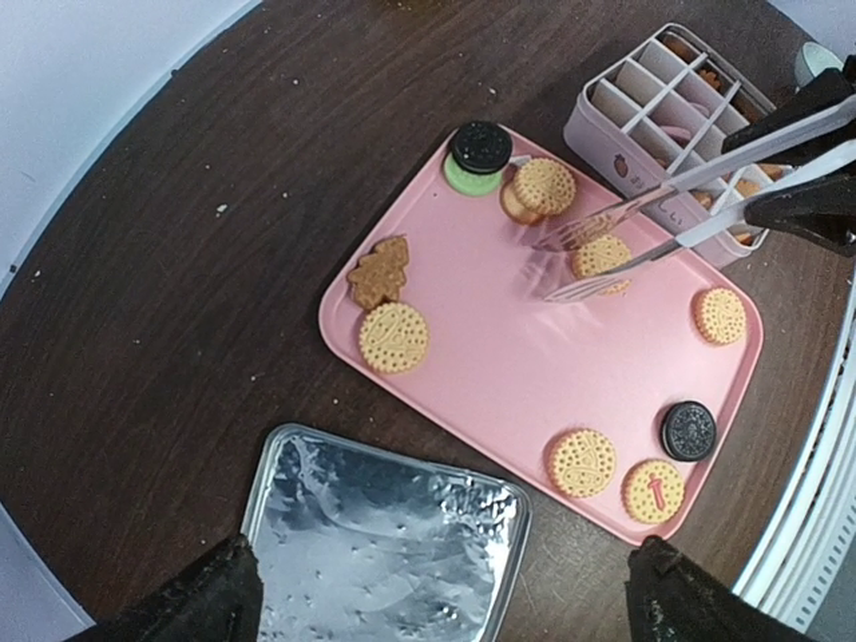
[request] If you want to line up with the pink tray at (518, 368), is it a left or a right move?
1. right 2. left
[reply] 1
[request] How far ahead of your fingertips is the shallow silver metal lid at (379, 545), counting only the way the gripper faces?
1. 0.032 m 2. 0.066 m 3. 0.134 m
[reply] 3
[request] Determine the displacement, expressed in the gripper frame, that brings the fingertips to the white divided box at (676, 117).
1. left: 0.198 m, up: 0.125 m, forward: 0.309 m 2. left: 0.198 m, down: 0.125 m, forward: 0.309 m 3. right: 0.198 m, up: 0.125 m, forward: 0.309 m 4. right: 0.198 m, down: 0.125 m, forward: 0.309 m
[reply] 3
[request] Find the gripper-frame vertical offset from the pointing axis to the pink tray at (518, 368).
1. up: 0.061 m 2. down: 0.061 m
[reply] 2
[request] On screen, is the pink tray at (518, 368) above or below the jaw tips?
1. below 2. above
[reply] 2
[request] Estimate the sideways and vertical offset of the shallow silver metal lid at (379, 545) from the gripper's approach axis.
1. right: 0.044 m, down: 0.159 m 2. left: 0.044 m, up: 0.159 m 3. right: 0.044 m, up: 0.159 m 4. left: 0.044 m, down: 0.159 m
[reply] 4
